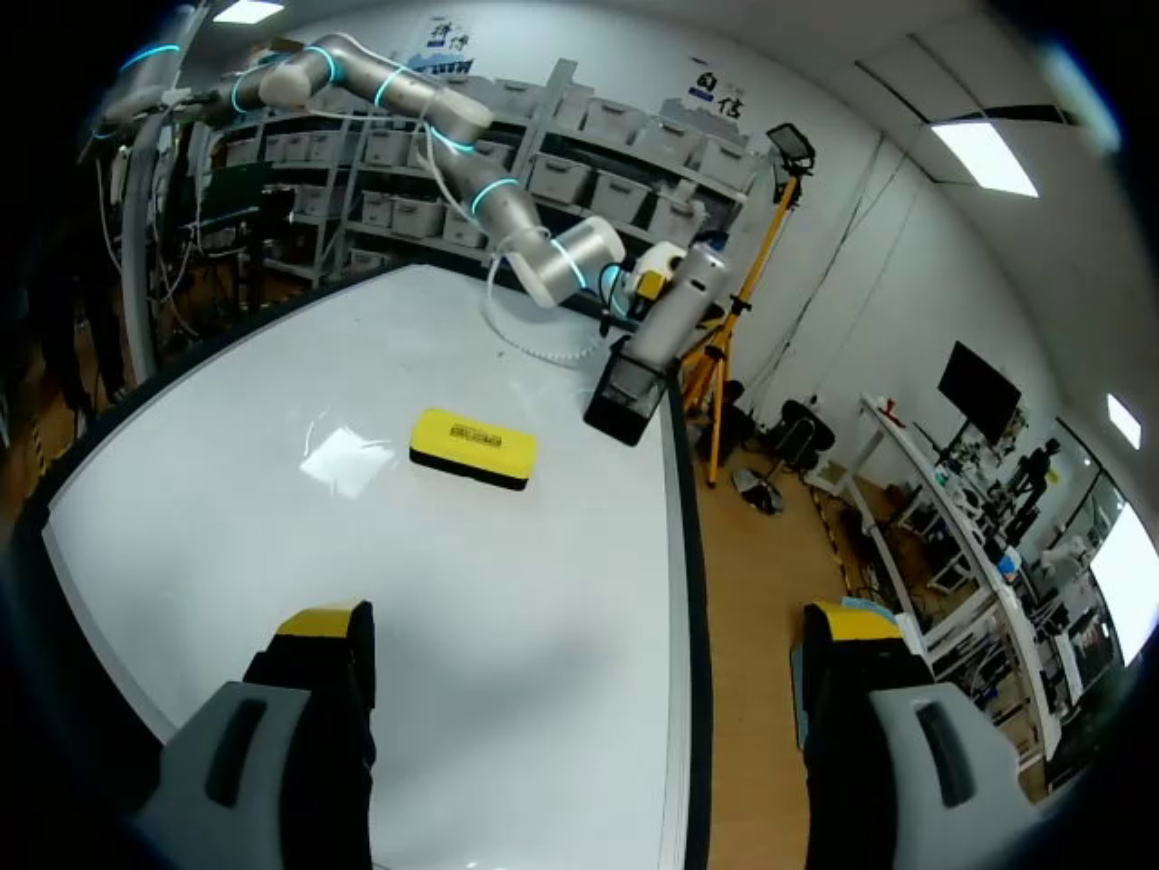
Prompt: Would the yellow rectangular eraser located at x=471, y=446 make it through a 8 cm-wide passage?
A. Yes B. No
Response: A. Yes

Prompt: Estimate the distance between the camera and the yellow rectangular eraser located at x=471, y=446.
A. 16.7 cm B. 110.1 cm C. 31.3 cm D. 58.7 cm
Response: C. 31.3 cm

